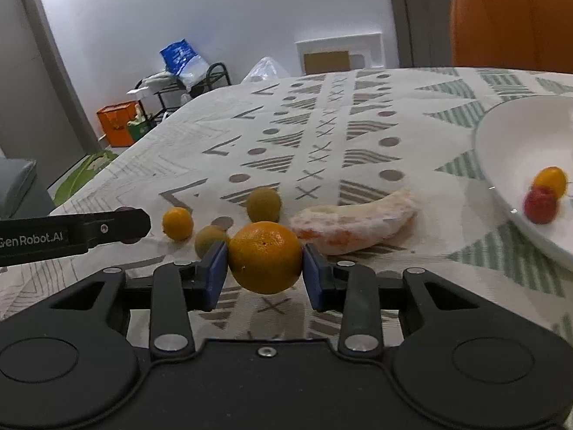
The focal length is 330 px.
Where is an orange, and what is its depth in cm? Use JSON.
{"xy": [266, 250], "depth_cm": 12.2}
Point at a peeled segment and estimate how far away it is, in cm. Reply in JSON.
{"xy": [338, 230], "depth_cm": 18.5}
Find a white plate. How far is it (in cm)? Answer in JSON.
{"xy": [524, 136], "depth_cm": 20.3}
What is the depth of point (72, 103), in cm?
230.6
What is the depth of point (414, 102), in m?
0.325
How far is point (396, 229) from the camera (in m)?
0.183
